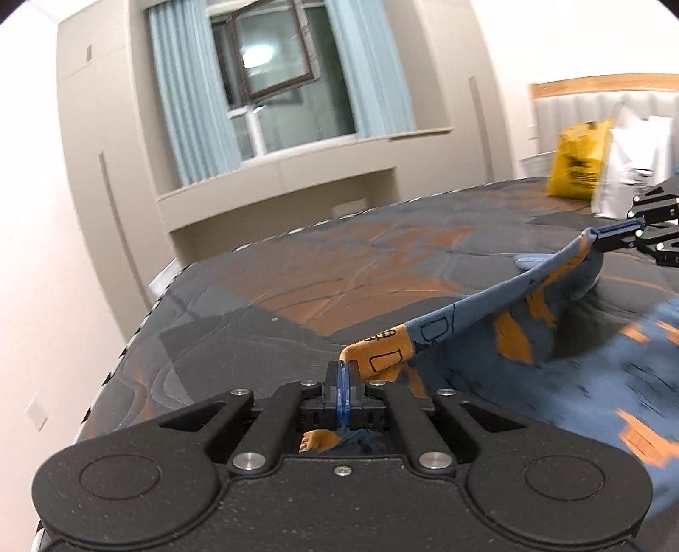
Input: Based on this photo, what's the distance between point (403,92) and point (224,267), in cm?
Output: ~202.9 cm
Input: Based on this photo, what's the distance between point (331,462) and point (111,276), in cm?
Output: ~197.8 cm
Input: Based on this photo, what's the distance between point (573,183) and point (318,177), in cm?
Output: ~130.9 cm
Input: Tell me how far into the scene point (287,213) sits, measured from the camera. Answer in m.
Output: ~2.055 m
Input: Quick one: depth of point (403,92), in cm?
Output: ~209.0 cm
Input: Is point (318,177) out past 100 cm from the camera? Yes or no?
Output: yes
